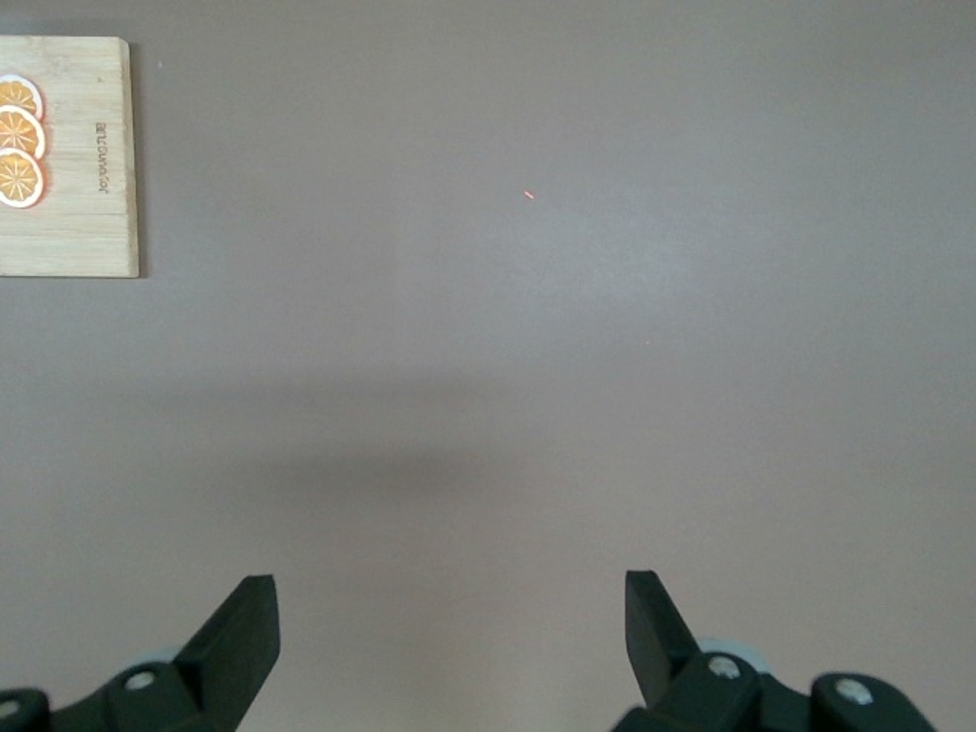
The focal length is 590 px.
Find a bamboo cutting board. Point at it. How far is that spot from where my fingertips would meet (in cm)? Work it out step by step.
Where the fingertips would meet: pixel (452, 583), depth ≈ 16.4 cm
Bamboo cutting board: pixel (69, 224), depth ≈ 60.2 cm
Ahead = object depth − fingertip depth = 60.2 − 16.4 = 43.8 cm
Right of the fingertips ≈ -42.5 cm
Down from the fingertips ≈ -20.8 cm
Total distance = √(ahead² + right² + down²) = √(43.8² + (-42.5)² + (-20.8)²) = 64.5 cm
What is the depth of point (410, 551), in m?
0.65
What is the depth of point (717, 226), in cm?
59.8
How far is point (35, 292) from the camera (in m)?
0.63
